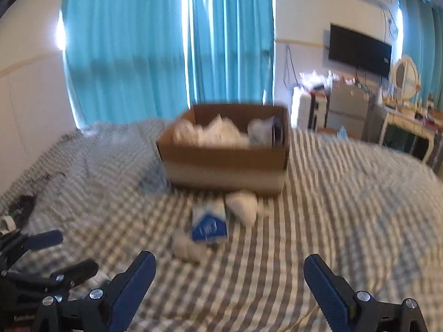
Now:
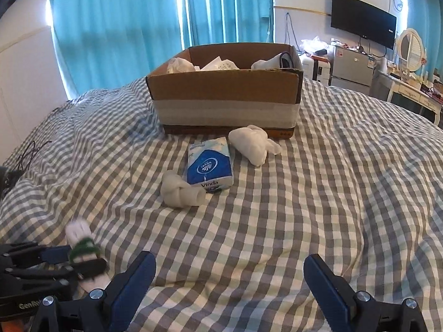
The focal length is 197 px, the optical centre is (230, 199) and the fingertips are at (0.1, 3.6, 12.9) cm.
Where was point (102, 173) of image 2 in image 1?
[119, 223]
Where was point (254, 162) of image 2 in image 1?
[245, 224]
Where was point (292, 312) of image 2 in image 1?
out of view
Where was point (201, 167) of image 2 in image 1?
[203, 228]
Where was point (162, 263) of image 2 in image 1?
[173, 302]
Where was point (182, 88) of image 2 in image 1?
[187, 157]
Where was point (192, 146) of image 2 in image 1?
[196, 207]
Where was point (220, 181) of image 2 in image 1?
[217, 237]
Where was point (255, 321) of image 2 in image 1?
out of view
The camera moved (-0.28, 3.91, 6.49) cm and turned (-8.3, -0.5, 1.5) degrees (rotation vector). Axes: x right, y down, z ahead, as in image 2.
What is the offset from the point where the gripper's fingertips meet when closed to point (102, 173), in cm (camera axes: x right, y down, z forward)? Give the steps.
In image 1: (119, 223)
Lens distortion: too large to triangulate
Estimated depth ≈ 23.4 cm
Right of the camera ≈ -18.2 cm
Down from the camera ≈ -3.7 cm
From the fingertips = (right, down, depth) - fingertips = (-18.2, -3.7, 23.4) - (0.1, 3.6, 12.9) = (-18.3, -7.3, 10.5) cm
Between the fingers? no
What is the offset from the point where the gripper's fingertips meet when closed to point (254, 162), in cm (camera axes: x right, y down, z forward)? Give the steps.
In image 1: (245, 224)
Lens distortion: small
With the camera's turn undone = (245, 224) rotated by (8.3, 0.5, -1.5) degrees = (247, 195)
Parallax in y = 195 - 162 = 33 px
Pixels from centre = 195 - 199 = -4 px
Depth = (focal length · move down - pixels from centre · move ahead) / parallax = (197 · 3.91 - (-4) · 6.49) / 33 = (770.27 - (-25.96)) / 33 = 796.23 / 33 = 24.1 cm
Right of the camera ≈ 3.0 cm
Down from the camera ≈ -4.7 cm
From the fingertips = (right, down, depth) - fingertips = (3.0, -4.7, 24.1) - (0.1, 3.6, 12.9) = (2.9, -8.3, 11.2) cm
Between the fingers? no
